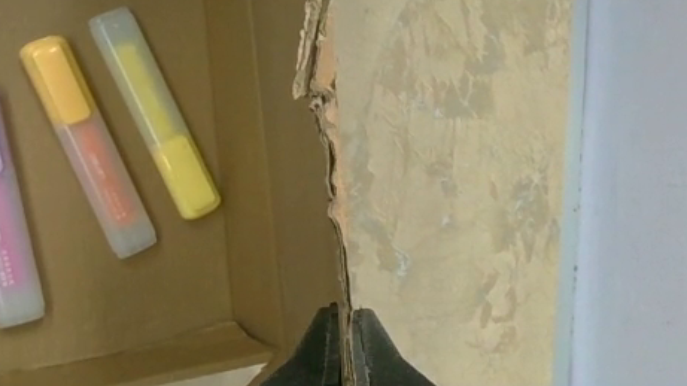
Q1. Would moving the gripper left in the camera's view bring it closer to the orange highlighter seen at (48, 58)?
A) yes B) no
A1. A

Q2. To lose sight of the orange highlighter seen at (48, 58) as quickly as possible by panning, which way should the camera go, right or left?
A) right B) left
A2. A

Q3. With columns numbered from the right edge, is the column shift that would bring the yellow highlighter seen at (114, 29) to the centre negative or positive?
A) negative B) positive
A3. A

